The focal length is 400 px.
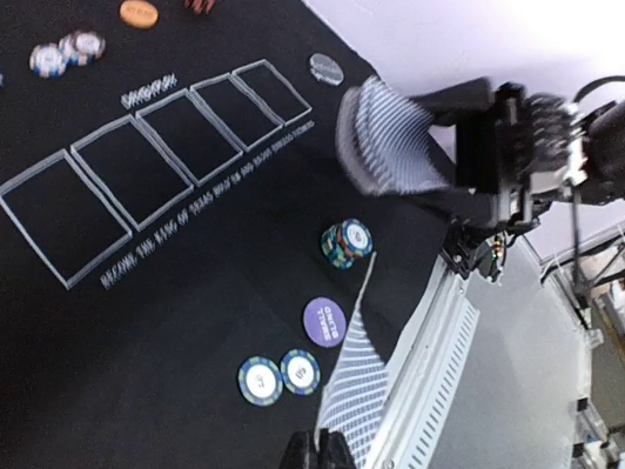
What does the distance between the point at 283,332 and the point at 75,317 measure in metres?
0.173

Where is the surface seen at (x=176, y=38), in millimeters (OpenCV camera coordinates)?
(-163, -237, 425)

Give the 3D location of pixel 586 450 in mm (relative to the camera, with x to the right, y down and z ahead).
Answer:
(515, 402, 551)

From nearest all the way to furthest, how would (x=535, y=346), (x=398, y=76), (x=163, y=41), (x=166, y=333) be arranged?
(x=166, y=333) → (x=163, y=41) → (x=535, y=346) → (x=398, y=76)

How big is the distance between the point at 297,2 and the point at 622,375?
505.5cm

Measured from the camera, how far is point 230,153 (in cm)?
39.6

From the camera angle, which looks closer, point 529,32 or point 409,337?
point 409,337

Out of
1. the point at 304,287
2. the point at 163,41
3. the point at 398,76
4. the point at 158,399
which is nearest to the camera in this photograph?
the point at 158,399

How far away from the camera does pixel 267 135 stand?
439mm

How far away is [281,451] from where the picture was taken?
0.934 ft

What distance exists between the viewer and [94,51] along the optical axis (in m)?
0.342

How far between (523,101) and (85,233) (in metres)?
0.331

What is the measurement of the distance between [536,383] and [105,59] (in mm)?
755

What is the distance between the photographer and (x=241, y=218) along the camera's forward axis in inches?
14.47

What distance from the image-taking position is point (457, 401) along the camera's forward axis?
42.9 centimetres

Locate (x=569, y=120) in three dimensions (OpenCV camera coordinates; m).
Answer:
(0.125, -0.057, 0.163)

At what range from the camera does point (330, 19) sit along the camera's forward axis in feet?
2.443

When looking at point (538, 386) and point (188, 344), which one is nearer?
point (188, 344)

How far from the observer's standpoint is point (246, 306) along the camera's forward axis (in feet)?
1.082

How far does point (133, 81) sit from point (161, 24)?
0.385ft

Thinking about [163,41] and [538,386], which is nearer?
[163,41]

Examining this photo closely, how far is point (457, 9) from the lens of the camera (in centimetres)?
61.8

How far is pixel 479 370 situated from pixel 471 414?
2.66 inches
